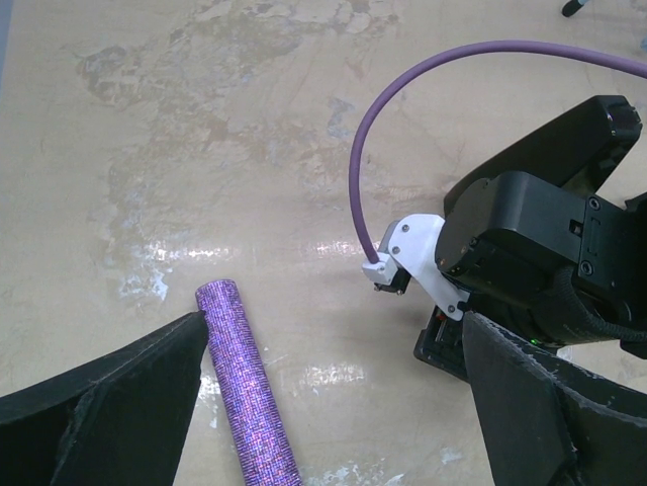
How far apart, point to point, are point (479, 437) and point (151, 236), in cm? Leave out the unit. 36.5
Can you tell how far point (151, 236) is from the camera, in cm? Leave out the unit. 43.0
From the viewpoint of this shot, is point (266, 222) under 100 cm away? (yes/no) yes
If I'm looking through this camera, how far away is point (578, 140), in cm? Leave out the unit. 31.0
farther from camera: point (144, 327) or point (612, 168)? point (144, 327)
